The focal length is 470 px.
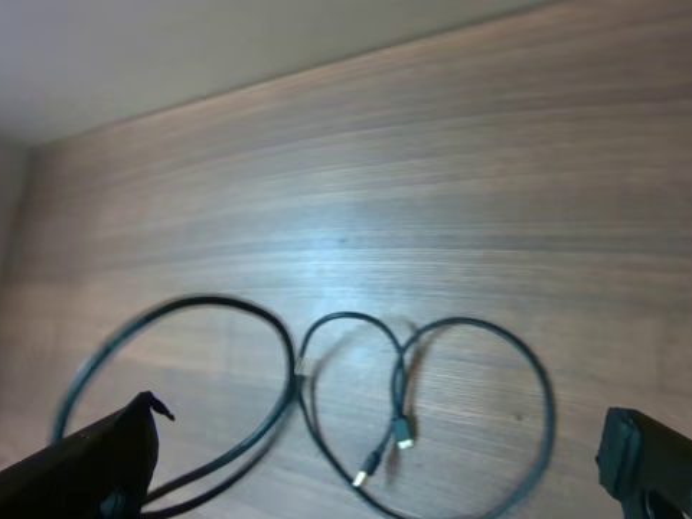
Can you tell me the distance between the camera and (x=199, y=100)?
2.298ft

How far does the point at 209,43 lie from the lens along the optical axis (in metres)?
0.566

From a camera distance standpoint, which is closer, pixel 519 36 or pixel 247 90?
pixel 519 36

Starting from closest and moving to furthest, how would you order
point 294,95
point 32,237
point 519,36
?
point 519,36 → point 294,95 → point 32,237

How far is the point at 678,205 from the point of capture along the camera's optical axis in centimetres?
32.6

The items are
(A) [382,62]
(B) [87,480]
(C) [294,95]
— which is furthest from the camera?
(C) [294,95]

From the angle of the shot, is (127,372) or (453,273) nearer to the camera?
(453,273)

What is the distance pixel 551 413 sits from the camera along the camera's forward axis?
350mm

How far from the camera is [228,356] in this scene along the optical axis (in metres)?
0.562

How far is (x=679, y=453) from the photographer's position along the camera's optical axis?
6.9 cm

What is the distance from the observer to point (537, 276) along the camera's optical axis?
1.233 ft

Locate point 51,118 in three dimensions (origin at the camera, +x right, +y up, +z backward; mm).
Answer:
(-510, 245, -853)

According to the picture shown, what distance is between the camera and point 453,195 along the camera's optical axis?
435 millimetres

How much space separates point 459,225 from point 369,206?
0.103 meters

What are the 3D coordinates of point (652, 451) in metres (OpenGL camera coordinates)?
(0.053, -0.033, -0.076)

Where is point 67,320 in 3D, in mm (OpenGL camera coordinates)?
(-445, -98, -787)

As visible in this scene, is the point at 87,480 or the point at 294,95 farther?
the point at 294,95

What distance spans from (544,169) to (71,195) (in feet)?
2.658

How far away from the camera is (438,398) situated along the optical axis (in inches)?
15.93

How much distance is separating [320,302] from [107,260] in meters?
0.429

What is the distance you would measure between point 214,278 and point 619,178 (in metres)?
0.465

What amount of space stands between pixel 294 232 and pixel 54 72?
0.446m

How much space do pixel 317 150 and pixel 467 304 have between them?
0.846ft
